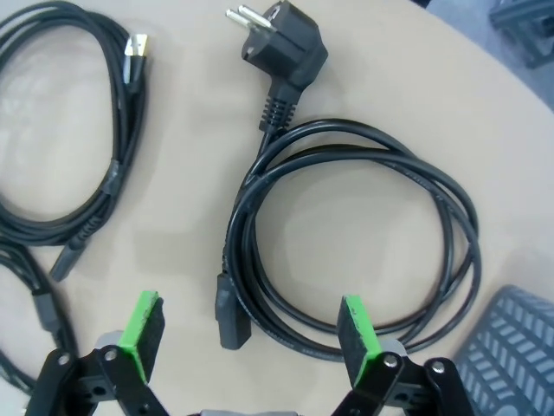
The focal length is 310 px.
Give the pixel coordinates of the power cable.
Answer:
(247, 217)

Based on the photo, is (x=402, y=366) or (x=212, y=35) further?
(x=212, y=35)

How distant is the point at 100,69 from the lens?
6.21 inches

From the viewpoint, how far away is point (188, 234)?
182mm

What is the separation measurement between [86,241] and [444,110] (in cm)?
24.5

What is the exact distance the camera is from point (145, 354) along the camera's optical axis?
9.8 centimetres

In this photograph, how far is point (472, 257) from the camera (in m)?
0.177

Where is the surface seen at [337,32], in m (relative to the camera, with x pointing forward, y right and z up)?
(0.158, 0.033, 0.104)

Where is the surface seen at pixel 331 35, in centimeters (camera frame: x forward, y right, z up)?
(15.8, 3.0, 10.2)

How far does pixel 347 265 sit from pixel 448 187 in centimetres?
7.8

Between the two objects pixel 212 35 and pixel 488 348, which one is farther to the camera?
pixel 488 348

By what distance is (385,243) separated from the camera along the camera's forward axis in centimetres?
18.6

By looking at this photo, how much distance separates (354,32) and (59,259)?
0.745 ft

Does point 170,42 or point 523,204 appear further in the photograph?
point 523,204

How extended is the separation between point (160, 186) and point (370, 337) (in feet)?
0.457

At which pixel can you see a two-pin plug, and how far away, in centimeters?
[286,42], 13.1 centimeters

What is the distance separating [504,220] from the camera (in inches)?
7.31

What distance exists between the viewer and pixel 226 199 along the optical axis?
0.178 metres

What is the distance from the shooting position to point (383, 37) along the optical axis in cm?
15.8
